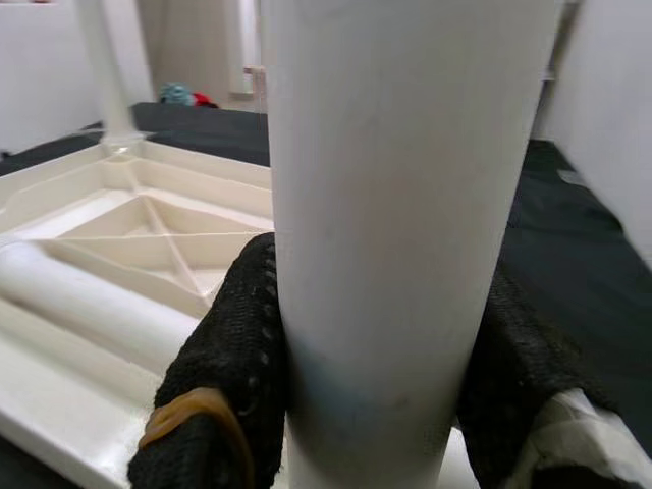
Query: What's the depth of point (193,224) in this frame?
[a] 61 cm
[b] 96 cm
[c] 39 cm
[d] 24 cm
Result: [c]
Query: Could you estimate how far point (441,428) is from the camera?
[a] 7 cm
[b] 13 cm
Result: [a]
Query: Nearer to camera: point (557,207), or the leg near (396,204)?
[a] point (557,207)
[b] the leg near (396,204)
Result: [b]
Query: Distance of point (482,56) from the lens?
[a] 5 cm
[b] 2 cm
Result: [a]
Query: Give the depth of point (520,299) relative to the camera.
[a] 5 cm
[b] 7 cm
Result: [b]
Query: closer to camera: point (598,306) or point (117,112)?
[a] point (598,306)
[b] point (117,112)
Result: [a]
